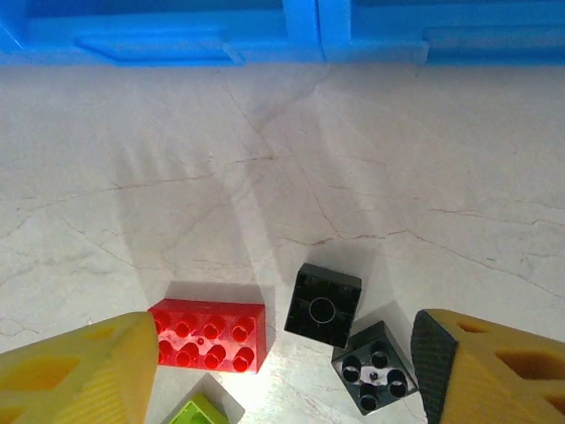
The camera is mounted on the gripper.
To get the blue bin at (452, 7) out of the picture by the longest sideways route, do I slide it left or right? left
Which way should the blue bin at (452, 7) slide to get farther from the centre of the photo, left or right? right
